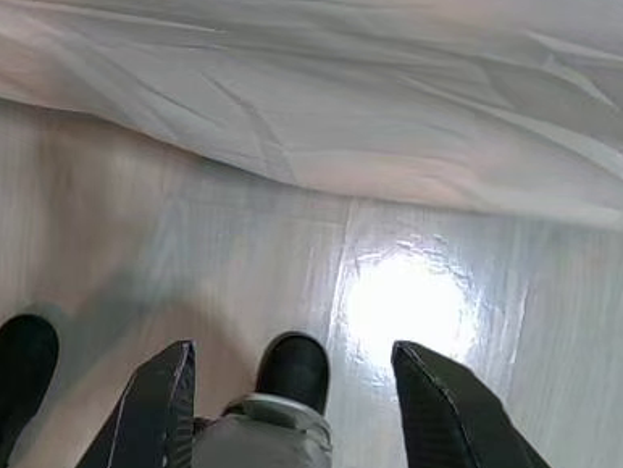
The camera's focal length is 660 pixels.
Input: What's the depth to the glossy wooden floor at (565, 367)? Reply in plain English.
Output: The z-distance from the camera to the glossy wooden floor at (565, 367) is 64 cm.
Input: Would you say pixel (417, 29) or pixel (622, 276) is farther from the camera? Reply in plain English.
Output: Ranking pixel (417, 29) and pixel (622, 276) by depth, the farther comes out as pixel (622, 276).
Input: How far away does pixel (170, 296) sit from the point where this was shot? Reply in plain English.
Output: The z-distance from the camera to pixel (170, 296) is 63 cm.
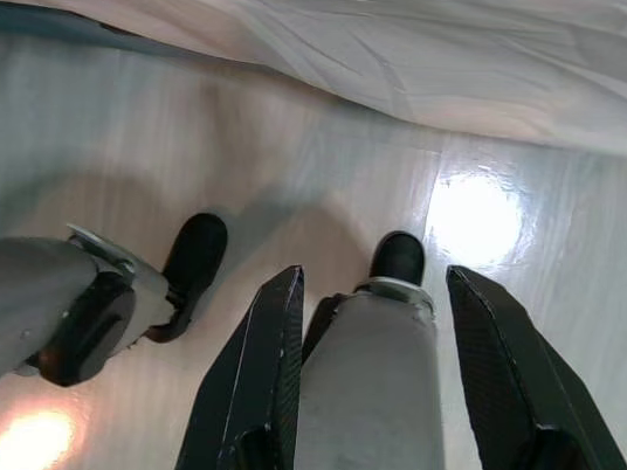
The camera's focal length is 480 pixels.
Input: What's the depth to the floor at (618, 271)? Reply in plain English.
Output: The z-distance from the camera to the floor at (618, 271) is 59 cm.
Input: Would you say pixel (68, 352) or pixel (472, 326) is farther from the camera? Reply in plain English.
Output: Ranking pixel (68, 352) and pixel (472, 326) by depth, the farther comes out as pixel (68, 352).
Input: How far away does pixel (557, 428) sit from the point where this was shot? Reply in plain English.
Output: The z-distance from the camera to pixel (557, 428) is 7 cm.
